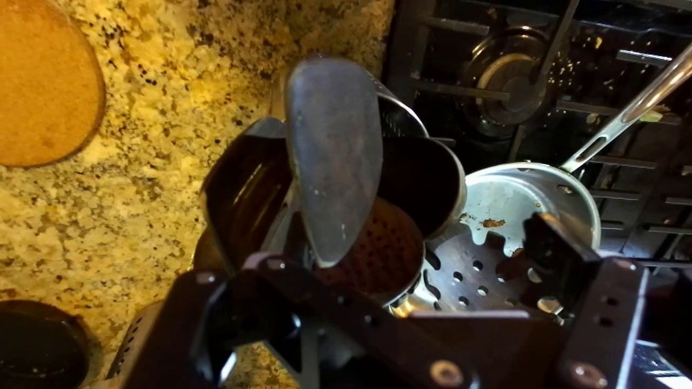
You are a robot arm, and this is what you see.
Depth ordering question: point [171, 60] in front of point [398, 172] relative to the camera? True or false?
false
What's the 3D distance point [398, 172] to point [180, 359]? (in cm)
21.1 centimetres
Would you say point [669, 116] lies more than 94 centimetres from where the camera is? True or false?
false
